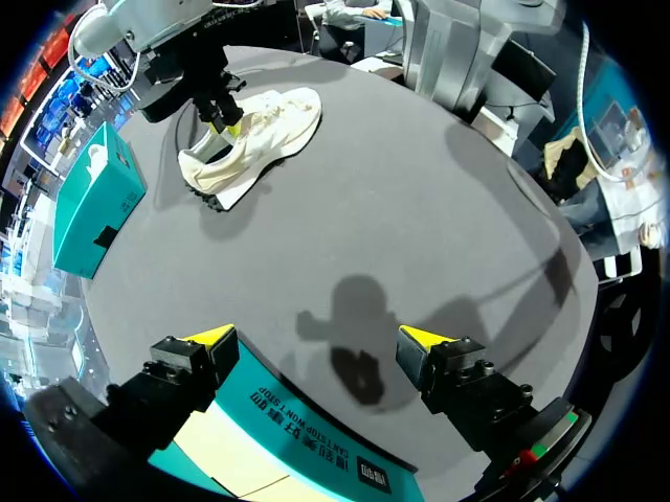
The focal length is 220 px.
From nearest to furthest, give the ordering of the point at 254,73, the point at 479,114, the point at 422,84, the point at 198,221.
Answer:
1. the point at 198,221
2. the point at 254,73
3. the point at 422,84
4. the point at 479,114

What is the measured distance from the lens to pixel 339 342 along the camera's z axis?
0.272m

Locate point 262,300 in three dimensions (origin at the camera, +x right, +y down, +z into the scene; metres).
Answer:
(-0.092, 0.070, 0.294)

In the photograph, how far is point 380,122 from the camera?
37.5 centimetres

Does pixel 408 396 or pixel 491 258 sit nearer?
pixel 408 396

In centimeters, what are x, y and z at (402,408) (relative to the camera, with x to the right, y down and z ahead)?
(10.3, 21.9, 23.7)

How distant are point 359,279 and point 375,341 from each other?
86 millimetres

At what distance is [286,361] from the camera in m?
0.268

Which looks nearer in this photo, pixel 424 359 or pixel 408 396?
pixel 424 359

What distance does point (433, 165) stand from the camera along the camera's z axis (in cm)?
34.0

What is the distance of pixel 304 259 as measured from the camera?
1.007ft

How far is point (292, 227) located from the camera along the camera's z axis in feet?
1.056

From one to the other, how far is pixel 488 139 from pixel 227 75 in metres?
0.514

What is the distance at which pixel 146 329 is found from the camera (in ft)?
0.937

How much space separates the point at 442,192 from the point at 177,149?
1.901 ft

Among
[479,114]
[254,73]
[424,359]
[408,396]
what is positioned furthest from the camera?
[479,114]

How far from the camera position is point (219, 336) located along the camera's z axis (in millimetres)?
89

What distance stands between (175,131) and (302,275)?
1.762 feet

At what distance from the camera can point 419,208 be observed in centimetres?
31.8

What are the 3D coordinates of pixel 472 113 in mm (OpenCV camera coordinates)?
(622, -591, 665)

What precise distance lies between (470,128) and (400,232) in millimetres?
336

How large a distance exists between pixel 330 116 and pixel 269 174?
176mm

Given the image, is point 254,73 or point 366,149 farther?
point 254,73
